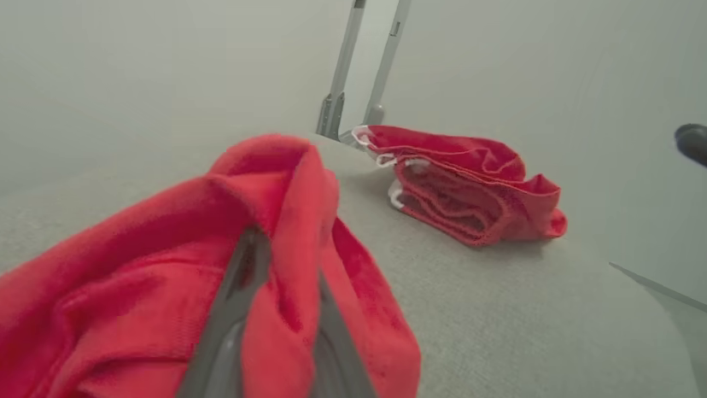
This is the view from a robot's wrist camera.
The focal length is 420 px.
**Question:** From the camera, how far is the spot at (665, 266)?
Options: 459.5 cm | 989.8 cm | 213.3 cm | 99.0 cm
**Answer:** 99.0 cm

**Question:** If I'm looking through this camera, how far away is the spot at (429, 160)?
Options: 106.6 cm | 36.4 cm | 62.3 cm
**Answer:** 36.4 cm

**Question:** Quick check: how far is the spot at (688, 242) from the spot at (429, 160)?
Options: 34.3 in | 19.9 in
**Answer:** 34.3 in

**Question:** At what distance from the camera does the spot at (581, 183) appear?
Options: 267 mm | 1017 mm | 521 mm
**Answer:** 1017 mm

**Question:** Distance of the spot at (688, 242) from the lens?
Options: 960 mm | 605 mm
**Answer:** 960 mm

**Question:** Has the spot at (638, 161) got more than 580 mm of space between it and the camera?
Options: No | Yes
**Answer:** Yes

